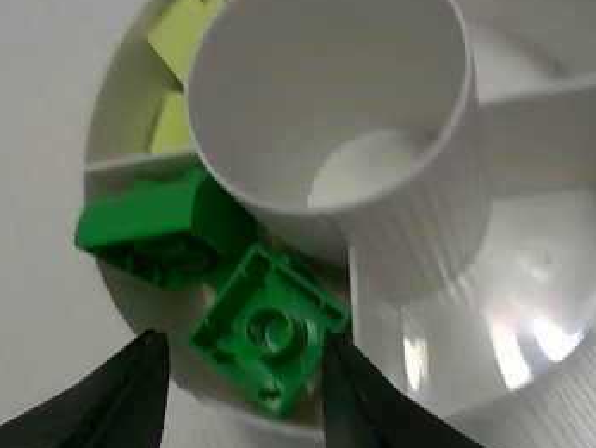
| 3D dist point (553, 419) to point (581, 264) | 0.053 metres. |
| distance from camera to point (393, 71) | 0.184 metres. |
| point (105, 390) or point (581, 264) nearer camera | Point (105, 390). |
